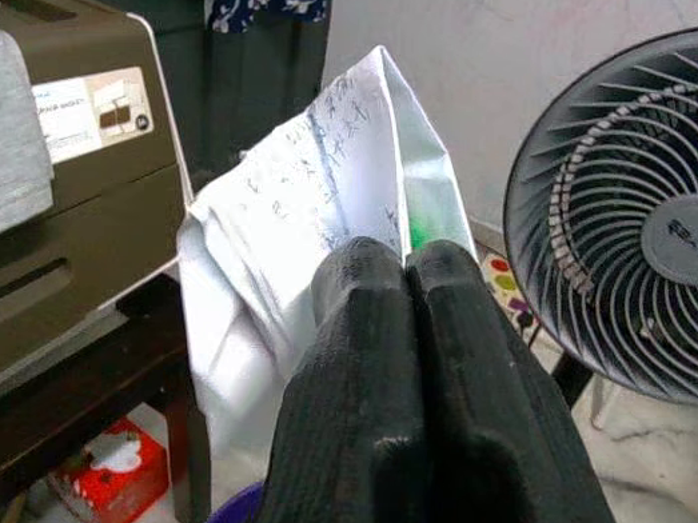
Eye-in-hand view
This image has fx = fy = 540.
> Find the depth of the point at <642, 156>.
14.2 inches
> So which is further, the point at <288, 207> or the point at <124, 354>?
the point at <124, 354>
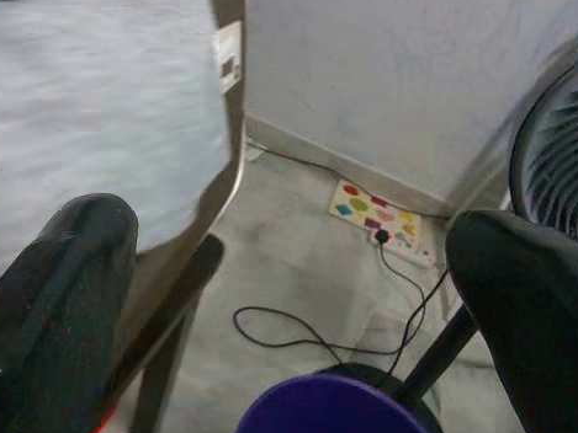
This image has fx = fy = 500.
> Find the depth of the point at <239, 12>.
15.6 inches
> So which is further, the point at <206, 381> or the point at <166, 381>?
the point at <206, 381>
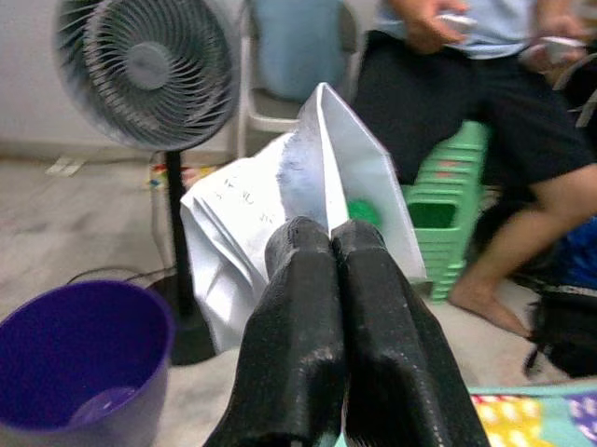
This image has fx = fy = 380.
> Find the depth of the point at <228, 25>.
21.1 inches
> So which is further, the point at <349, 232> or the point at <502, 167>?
the point at <502, 167>
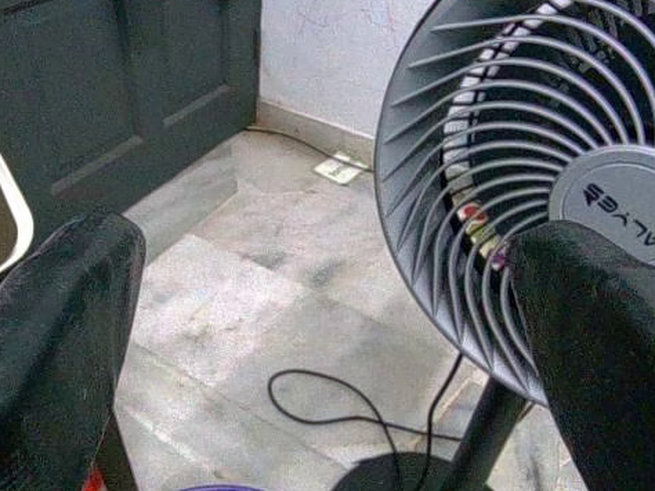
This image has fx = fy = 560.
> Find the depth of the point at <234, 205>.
50.1 inches
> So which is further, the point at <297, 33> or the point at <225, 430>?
the point at <297, 33>
